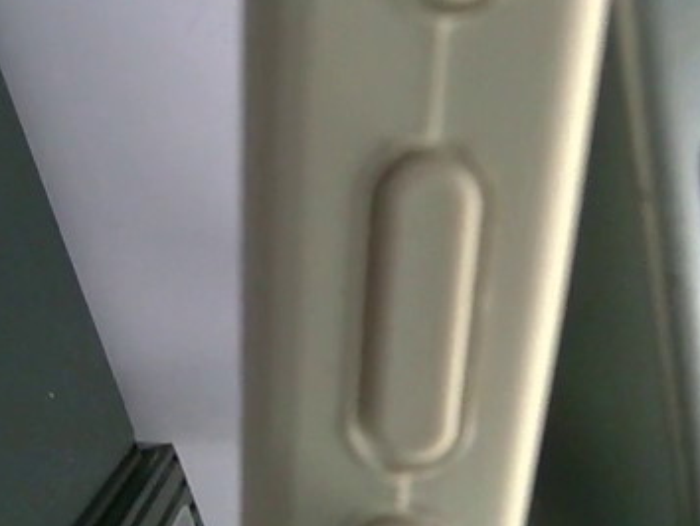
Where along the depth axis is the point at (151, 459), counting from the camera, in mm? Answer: 777 millimeters
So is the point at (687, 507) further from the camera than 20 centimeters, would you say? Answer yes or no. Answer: No
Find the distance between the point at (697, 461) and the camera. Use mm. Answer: 69 millimeters
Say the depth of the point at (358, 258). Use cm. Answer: 5.4 centimeters
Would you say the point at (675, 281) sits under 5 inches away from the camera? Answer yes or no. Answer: Yes
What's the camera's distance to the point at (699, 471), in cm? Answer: 6.9 centimeters
